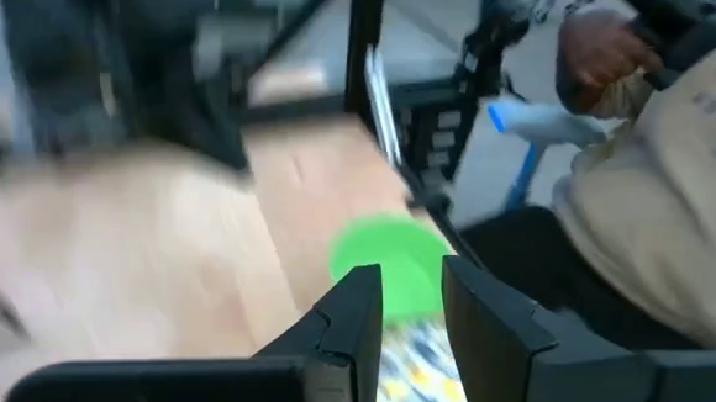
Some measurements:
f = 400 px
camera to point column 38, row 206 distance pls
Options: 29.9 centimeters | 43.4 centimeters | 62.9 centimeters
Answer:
43.4 centimeters
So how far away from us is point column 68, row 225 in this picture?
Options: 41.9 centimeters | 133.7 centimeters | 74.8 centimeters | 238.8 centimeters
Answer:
41.9 centimeters
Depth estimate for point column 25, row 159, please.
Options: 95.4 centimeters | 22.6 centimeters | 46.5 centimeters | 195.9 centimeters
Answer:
46.5 centimeters
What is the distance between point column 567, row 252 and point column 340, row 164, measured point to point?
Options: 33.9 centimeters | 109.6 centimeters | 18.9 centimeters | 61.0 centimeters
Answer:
33.9 centimeters
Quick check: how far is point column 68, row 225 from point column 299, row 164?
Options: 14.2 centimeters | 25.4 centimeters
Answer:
25.4 centimeters
